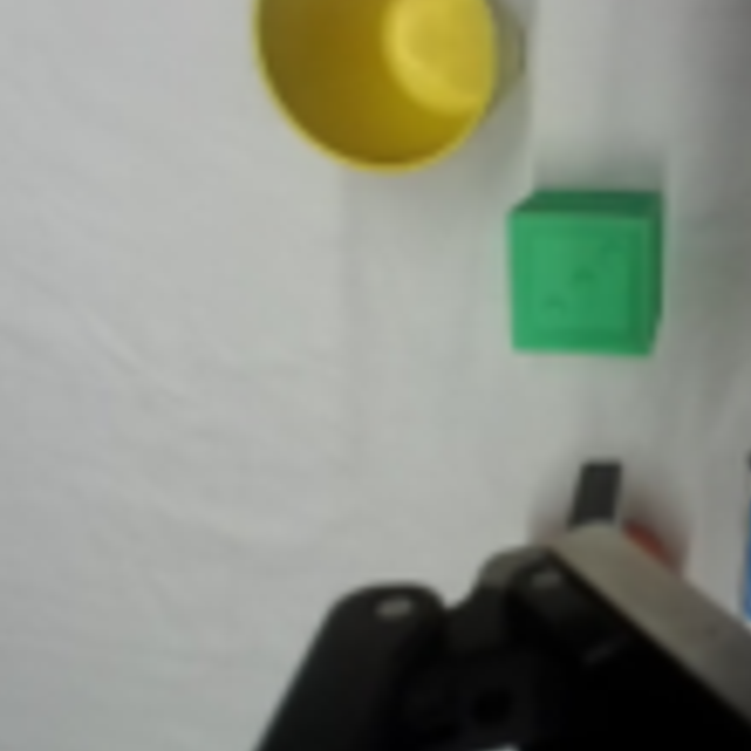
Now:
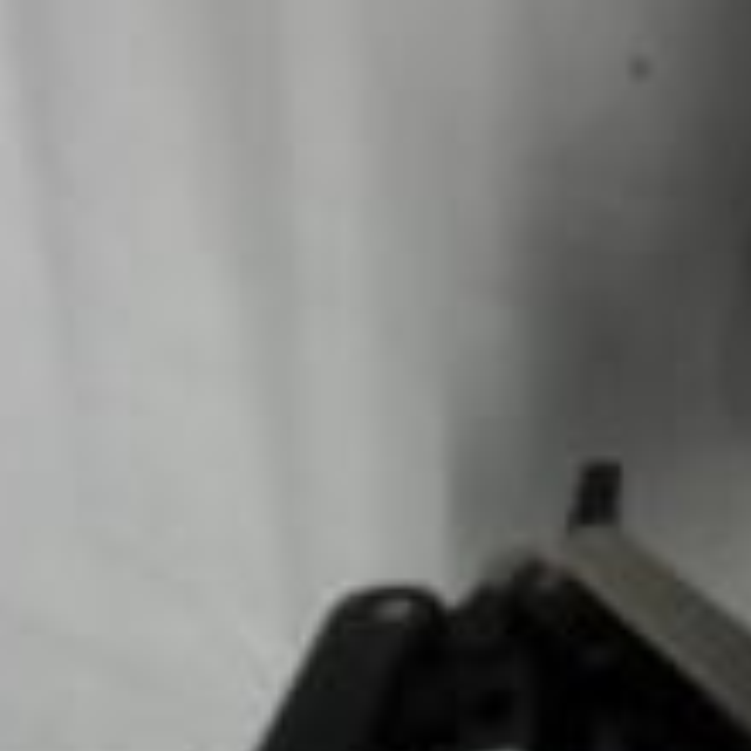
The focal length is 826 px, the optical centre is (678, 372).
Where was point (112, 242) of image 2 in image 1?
[13, 96]
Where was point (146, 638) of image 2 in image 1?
[42, 328]
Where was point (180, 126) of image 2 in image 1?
[47, 33]
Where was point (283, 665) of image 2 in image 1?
[119, 348]
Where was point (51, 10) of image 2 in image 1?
out of view
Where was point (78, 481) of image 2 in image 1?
[0, 232]
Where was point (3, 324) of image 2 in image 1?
out of view
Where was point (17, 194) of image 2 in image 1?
out of view
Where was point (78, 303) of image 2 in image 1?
out of view
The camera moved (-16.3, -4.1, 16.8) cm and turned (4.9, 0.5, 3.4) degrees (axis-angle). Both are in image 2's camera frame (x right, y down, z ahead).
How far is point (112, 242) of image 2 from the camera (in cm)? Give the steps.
In image 1: (13, 96)
Lens distortion: small
Corrected for the turn = (13, 96) rotated by (-4.9, -0.5, -3.4) degrees = (3, 210)
Disparity in x = 3 − 112 = -109 px
Pixels from centre = 3 − 678 = -675 px
Depth = (focal length × move right − pixels from centre × move ahead) / disparity = (826 × (-16.3) − (-675) × 16.8) / (-109) = (-13463.8 − (-11340)) / (-109) = -2123.8 / (-109) = 19.5 cm
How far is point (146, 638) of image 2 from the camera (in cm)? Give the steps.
In image 1: (42, 328)
Lens distortion: small
Corrected for the turn = (42, 328) rotated by (-4.9, -0.5, -3.4) degrees = (30, 437)
Disparity in y = 437 − 638 = -201 px
Pixels from centre = 437 − 372 = 65 px
Depth = (focal length × move down − pixels from centre × move ahead) / disparity = (826 × (-4.1) − 65 × 16.8) / (-201) = (-3386.6 − 1092) / (-201) = -4478.6 / (-201) = 22.3 cm
